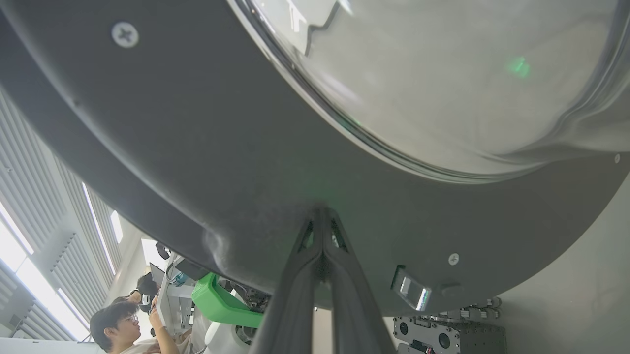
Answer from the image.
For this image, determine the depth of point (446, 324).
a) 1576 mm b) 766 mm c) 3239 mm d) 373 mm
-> d) 373 mm
